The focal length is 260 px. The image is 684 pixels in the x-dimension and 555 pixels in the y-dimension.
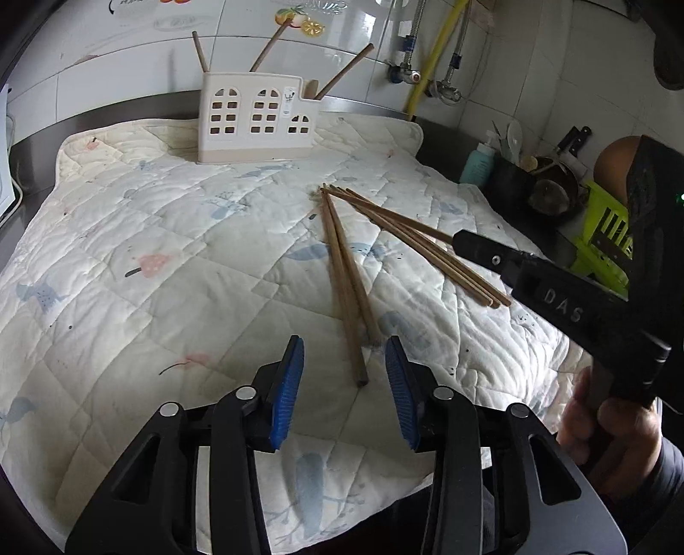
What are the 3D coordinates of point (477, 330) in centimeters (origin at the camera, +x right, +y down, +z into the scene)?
(10.6, 4.3, 18.9)

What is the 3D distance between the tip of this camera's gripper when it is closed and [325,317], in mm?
42

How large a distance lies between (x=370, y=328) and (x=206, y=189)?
245mm

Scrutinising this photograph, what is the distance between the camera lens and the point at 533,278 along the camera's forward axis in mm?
94

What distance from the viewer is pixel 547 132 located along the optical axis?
551mm

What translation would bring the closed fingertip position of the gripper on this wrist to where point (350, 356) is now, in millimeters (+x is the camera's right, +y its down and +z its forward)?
(3, 12, 20)

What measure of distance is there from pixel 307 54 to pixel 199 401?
0.55 meters

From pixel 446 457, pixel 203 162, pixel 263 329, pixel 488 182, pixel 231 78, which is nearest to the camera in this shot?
pixel 446 457

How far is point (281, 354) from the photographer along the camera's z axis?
0.464 ft

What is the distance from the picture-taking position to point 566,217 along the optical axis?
1.694 ft

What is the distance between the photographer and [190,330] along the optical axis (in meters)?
0.14

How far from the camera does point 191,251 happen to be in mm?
185

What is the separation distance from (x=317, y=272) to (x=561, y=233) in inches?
30.36

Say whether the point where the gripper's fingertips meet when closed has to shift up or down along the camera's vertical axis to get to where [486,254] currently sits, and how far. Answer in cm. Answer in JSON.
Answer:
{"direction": "up", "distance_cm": 4.8}

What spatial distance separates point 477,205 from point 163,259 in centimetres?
47.4

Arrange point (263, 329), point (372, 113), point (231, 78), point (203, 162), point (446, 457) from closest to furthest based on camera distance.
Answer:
point (446, 457)
point (263, 329)
point (231, 78)
point (203, 162)
point (372, 113)

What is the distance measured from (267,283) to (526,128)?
781 millimetres

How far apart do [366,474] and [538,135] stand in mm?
916

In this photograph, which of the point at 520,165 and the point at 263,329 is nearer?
the point at 263,329

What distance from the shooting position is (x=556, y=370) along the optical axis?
0.22 meters

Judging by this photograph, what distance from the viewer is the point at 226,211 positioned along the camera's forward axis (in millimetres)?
240

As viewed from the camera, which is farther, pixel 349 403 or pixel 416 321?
pixel 416 321

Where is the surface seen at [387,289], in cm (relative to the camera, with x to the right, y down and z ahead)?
(3.3, 1.0, 20.5)

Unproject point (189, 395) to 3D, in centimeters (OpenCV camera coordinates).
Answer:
(-7.9, 6.1, 10.7)

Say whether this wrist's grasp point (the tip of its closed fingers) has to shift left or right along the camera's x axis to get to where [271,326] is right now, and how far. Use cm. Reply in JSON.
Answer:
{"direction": "left", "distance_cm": 4.5}

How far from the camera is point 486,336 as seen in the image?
0.19 metres
